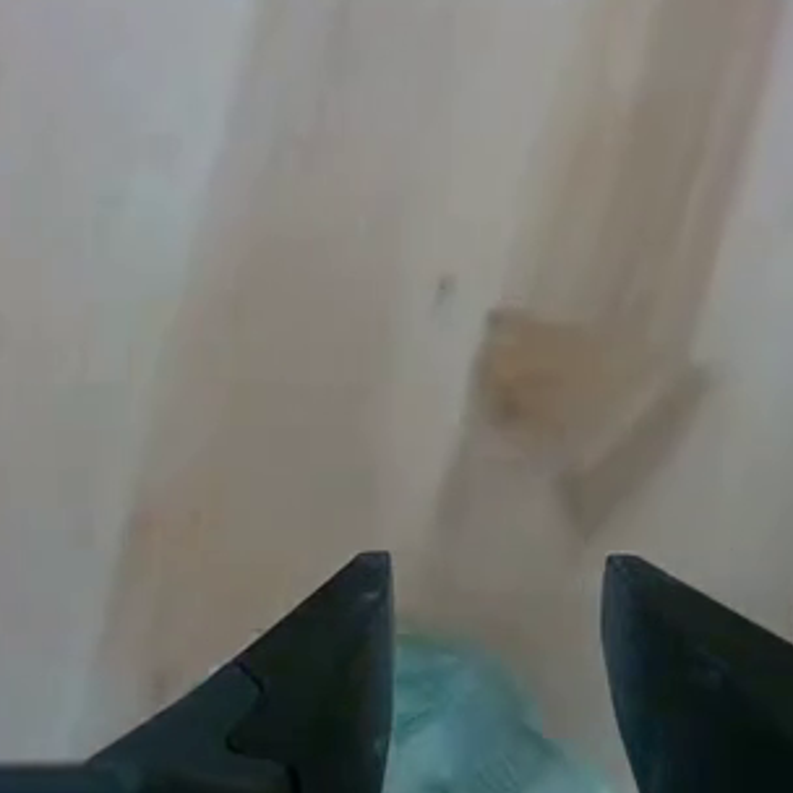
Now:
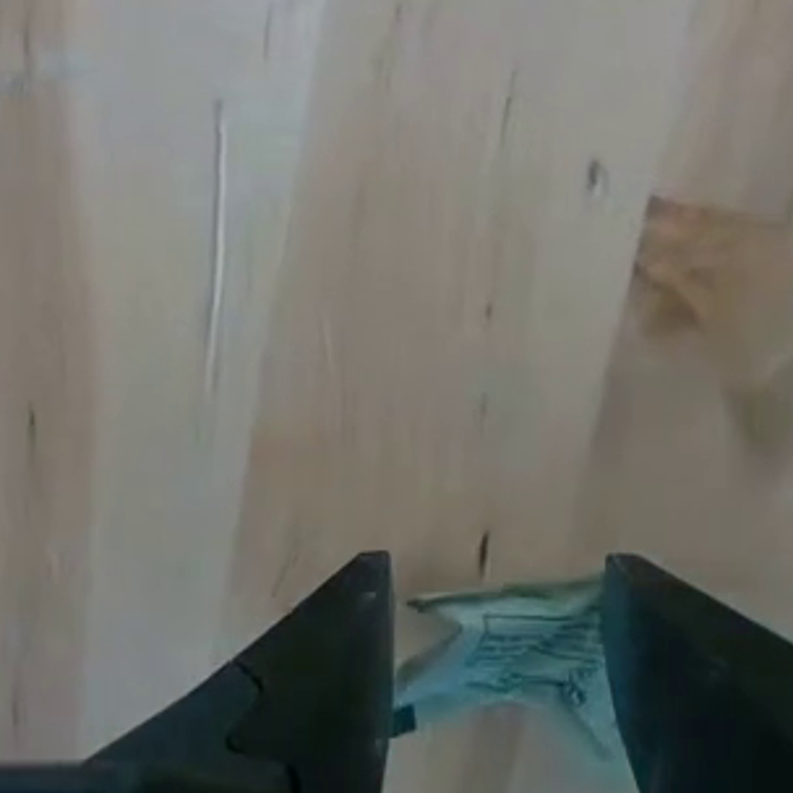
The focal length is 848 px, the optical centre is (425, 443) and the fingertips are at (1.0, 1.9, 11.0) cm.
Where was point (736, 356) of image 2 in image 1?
[565, 444]
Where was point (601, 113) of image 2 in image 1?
[452, 233]
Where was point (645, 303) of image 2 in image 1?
[485, 400]
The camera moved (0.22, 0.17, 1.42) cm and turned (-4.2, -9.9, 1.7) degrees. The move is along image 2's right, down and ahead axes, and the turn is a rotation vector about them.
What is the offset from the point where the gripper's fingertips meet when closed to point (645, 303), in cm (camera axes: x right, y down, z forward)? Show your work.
In image 1: (485, 400)
Lens distortion: small
Corrected for the turn = (485, 400) rotated by (4.2, 9.9, -1.7) degrees = (634, 331)
Parallax in y = 331 - 303 = 28 px
Pixels from centre = 331 - 443 = -112 px
Depth = (focal length * move down - pixels from centre * move ahead) / parallax = (848 * 0.17 - (-112) * 1.42) / 28 = (144.16 - (-159.04)) / 28 = 303.2 / 28 = 10.8 cm
Right of the camera = (x - centre x) * depth / focal length = (645 - 425) * 10.8 / 848 = 2.8 cm
Down from the camera = (y - centre y) * depth / focal length = (303 - 443) * 10.8 / 848 = -1.8 cm
From the fingertips = (right, down, depth) - fingertips = (2.8, -1.8, 10.8) - (1.0, 1.9, 11.0) = (1.8, -3.7, -0.2) cm
If I closed now, would that point be between the fingertips? no
